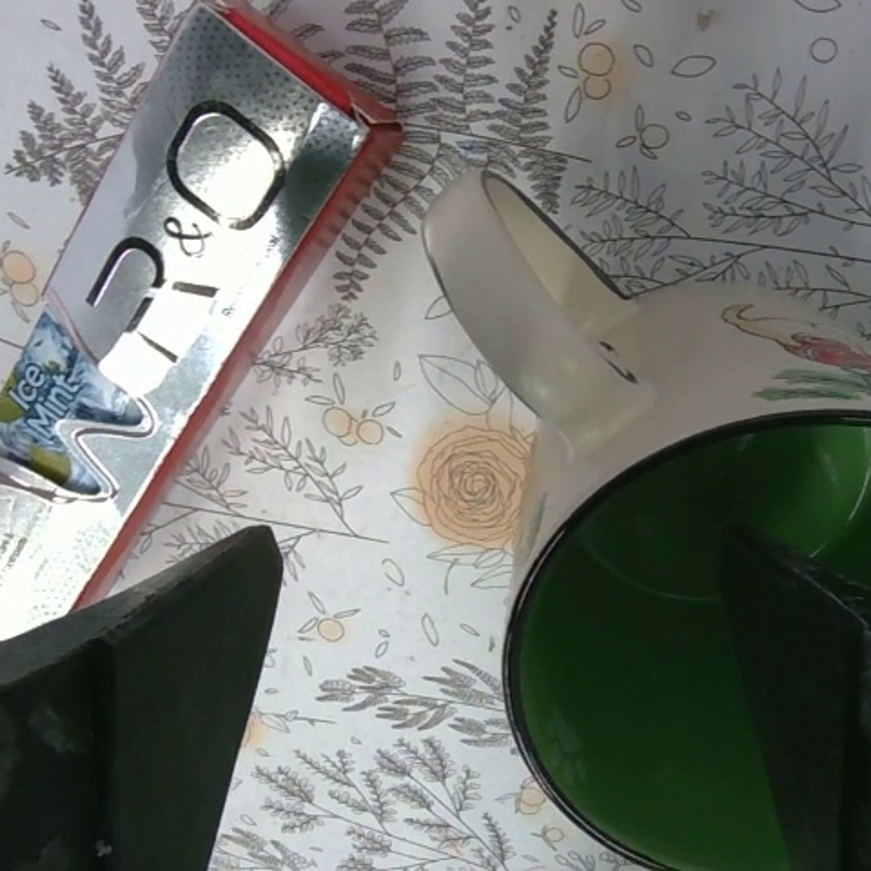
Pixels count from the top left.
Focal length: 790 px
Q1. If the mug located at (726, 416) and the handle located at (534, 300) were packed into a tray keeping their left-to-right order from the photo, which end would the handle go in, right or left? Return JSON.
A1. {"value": "left"}

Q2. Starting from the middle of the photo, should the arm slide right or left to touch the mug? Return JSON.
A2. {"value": "right"}

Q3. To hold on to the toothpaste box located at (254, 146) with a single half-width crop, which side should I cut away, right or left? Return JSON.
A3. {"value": "right"}

